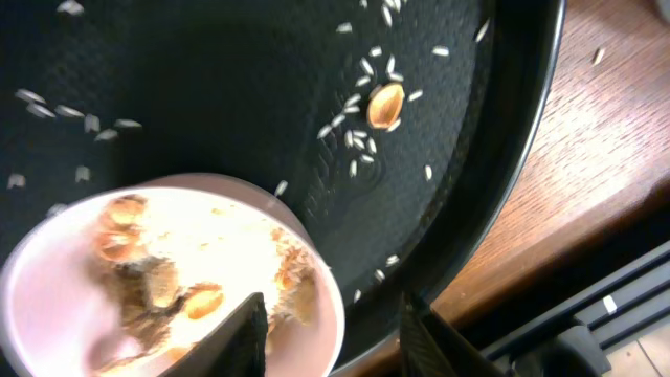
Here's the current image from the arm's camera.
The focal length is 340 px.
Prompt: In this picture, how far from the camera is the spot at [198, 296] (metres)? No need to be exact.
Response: Around 0.16 metres.

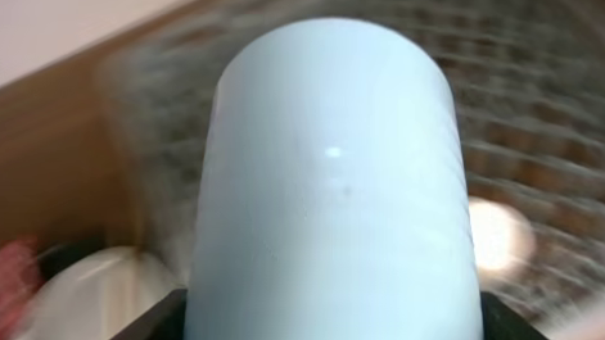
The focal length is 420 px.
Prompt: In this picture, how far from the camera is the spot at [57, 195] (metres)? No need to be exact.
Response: Around 0.59 metres.

